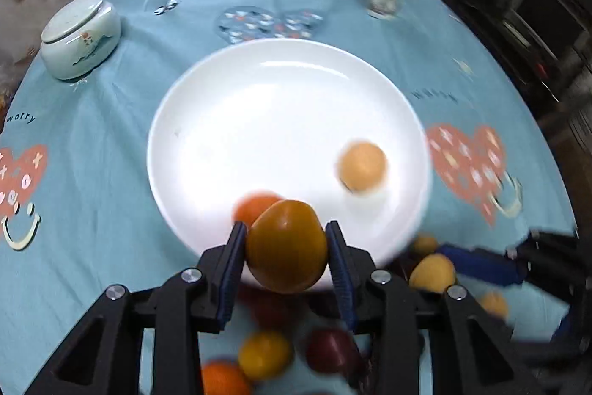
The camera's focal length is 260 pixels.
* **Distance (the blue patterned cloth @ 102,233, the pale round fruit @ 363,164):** 237 millimetres
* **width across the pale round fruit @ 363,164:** 44 millimetres
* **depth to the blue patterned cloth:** 186 millimetres
